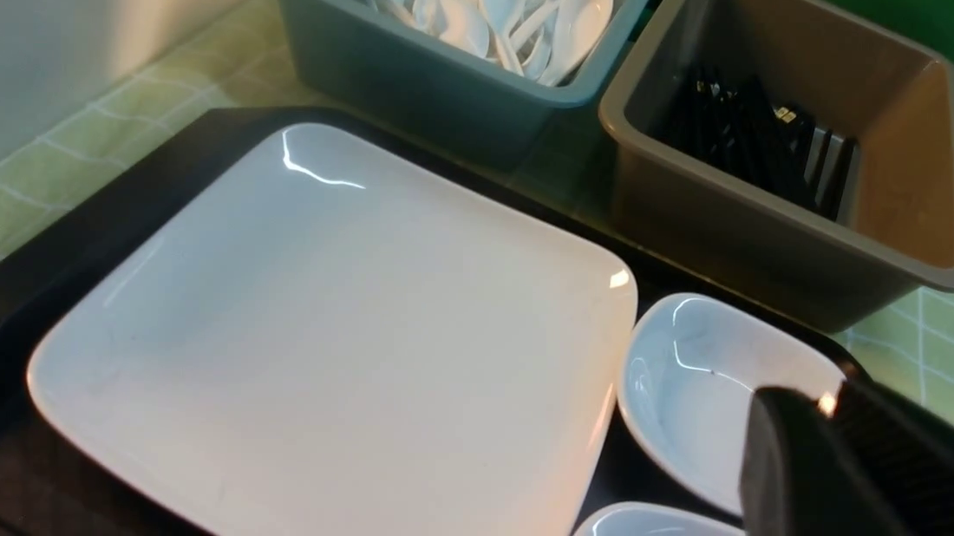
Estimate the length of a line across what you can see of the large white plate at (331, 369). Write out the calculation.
Physical span ~ 24.1 cm
Opposite edges: (124, 262), (591, 473)
Span in pixels = sqrt((591 - 124)**2 + (473 - 262)**2) = 512 px
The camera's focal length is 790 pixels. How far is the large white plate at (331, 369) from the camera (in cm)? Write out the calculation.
Distance = focal length * physical span / span in pixels = 790 * 24.1 / 512 = 37.2 cm
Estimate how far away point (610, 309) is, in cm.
43.6
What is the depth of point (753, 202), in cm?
40.2
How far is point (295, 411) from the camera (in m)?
0.359
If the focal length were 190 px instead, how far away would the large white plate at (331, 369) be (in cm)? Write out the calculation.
Distance = focal length * physical span / span in pixels = 190 * 24.1 / 512 = 8.9 cm
